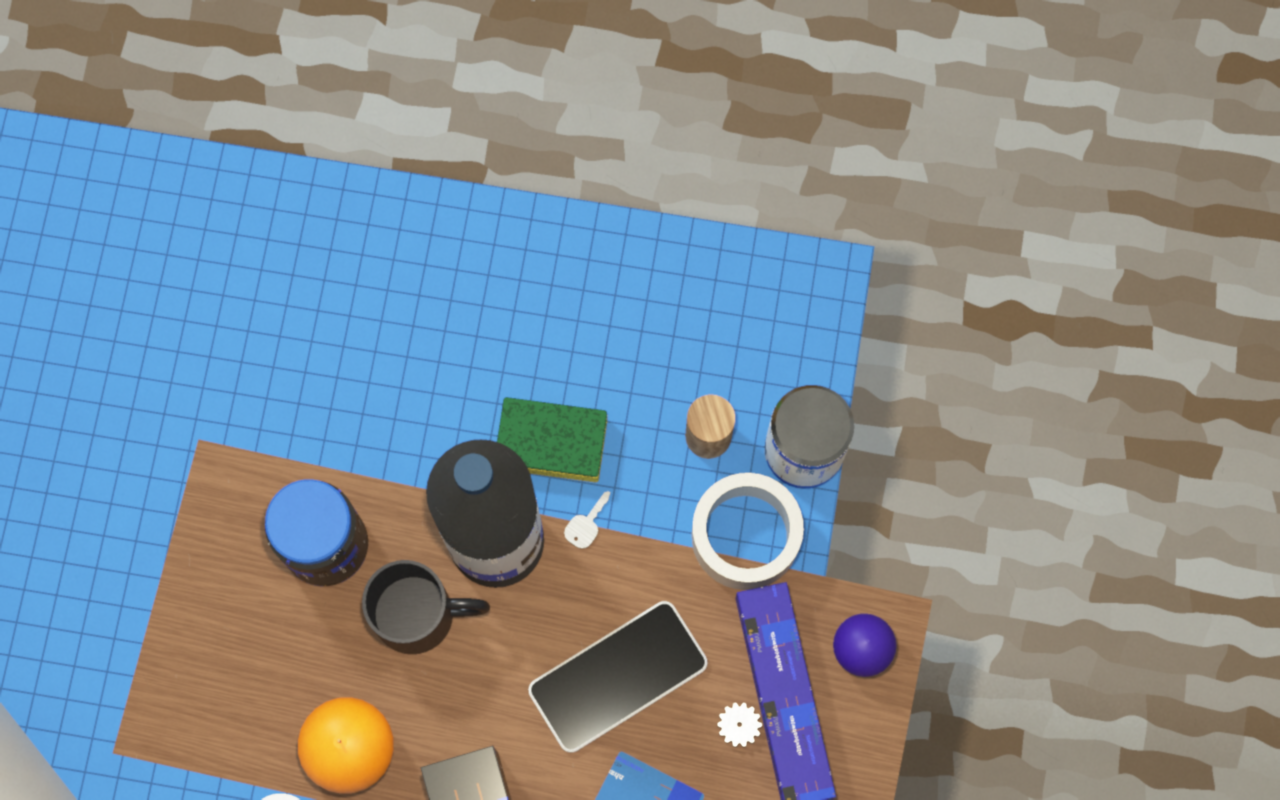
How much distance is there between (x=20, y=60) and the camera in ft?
10.431

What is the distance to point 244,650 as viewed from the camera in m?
2.056

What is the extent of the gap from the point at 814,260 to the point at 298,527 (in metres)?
0.554

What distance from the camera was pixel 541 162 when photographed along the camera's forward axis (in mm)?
3145

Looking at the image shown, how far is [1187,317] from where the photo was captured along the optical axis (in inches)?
121.84

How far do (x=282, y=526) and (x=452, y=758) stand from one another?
0.249 meters

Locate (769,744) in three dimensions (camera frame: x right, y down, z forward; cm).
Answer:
(11.6, 30.8, 202.0)

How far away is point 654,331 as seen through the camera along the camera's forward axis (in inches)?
83.75

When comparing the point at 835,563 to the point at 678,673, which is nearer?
the point at 678,673

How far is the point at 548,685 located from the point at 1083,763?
45.21 inches

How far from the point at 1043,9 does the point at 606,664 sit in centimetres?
152.5

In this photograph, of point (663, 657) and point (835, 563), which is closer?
point (663, 657)

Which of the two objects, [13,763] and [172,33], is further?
[172,33]

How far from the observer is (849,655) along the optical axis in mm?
2007

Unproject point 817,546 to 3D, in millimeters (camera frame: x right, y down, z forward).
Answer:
(163, 135, 2080)

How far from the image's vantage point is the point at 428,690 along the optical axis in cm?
204.8

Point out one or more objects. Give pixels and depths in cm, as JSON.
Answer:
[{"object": "mug", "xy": [413, 607], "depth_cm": 206.1}, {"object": "key", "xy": [585, 525], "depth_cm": 208.0}]

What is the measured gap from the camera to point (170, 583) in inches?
81.51
